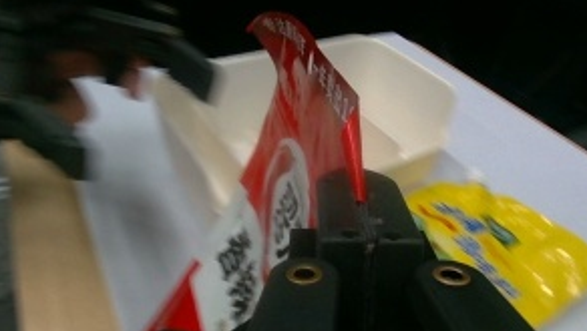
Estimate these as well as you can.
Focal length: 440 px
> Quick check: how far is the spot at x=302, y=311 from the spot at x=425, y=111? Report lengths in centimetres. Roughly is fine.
around 37 cm
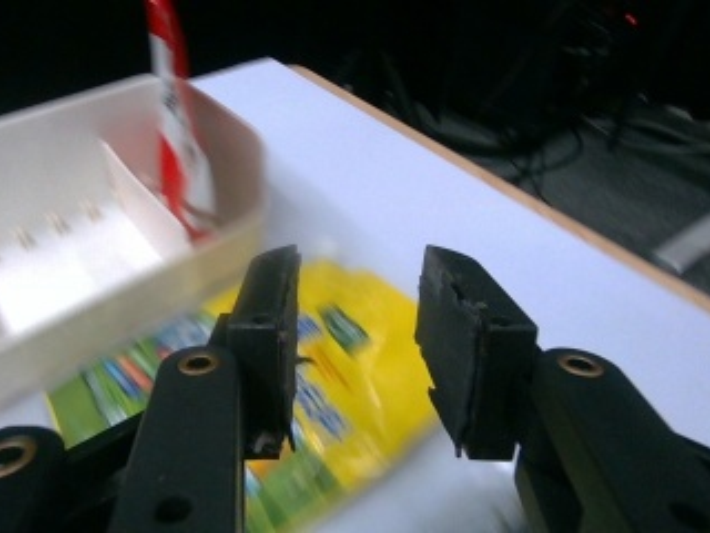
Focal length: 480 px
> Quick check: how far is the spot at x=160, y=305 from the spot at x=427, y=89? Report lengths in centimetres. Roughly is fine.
around 141 cm
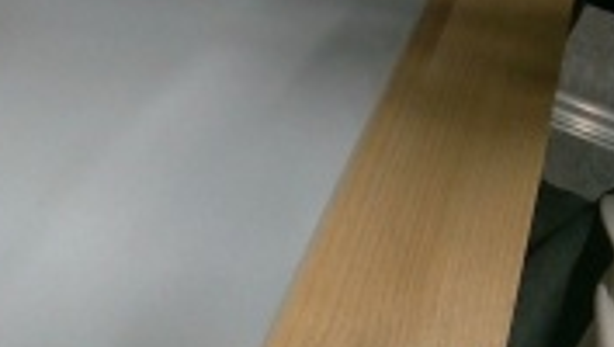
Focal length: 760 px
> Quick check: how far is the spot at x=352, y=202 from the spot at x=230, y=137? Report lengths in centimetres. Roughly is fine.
around 5 cm
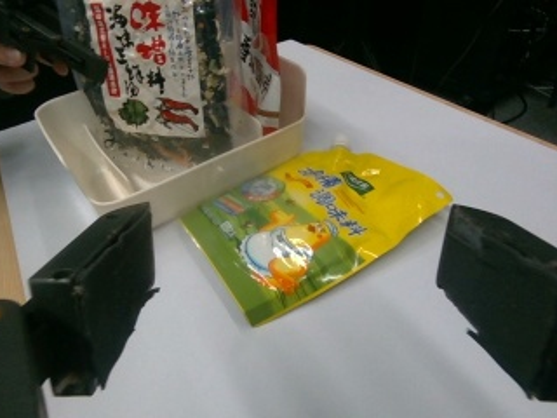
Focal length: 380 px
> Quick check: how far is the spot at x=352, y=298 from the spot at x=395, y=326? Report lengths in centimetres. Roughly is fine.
around 3 cm
